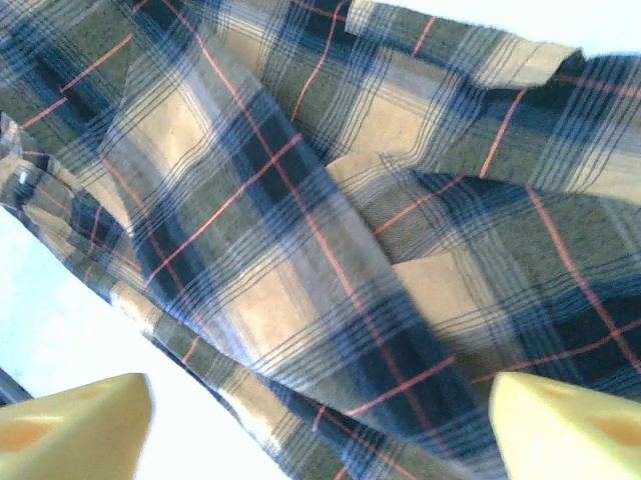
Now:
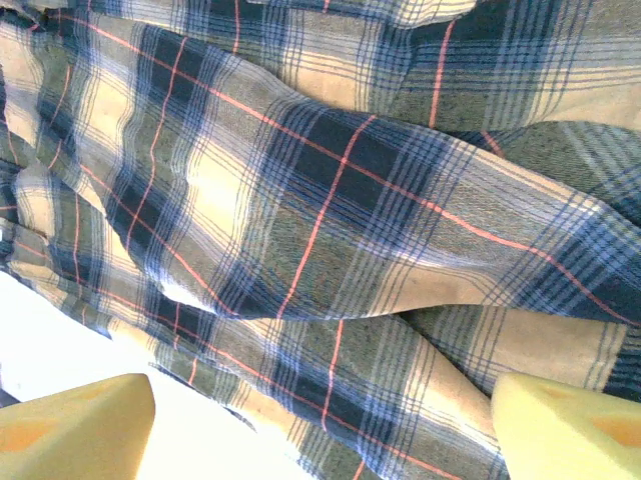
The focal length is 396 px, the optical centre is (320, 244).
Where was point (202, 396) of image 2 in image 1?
[193, 376]
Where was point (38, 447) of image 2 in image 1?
on the gripper
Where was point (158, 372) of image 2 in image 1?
[151, 345]
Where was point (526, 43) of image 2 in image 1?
[582, 121]
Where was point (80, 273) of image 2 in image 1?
[97, 231]
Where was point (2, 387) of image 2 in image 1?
out of view
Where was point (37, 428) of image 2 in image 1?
on the gripper
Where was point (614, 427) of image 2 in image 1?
on the gripper
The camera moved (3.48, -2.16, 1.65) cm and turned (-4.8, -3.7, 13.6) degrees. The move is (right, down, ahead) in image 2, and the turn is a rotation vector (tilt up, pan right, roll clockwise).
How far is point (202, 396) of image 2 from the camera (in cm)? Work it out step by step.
Same point in image 1: (193, 376)
Lens distortion: small
With the camera's turn undone = (193, 376) rotated by (4.8, 3.7, -13.6) degrees = (252, 360)
Disparity in x = 252 − 202 = 50 px
Pixels from centre = 252 − 320 = -68 px
Depth = (focal length × move right − pixels from centre × move ahead) ÷ disparity = (396 × 3.48 − (-68) × 1.65) ÷ 50 = (1378.08 − (-112.2)) ÷ 50 = 1490.28 ÷ 50 = 29.8 cm
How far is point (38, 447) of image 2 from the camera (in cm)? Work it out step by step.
Same point in image 1: it moves with the camera, so can't triangulate
Depth ≈ 6.1 cm
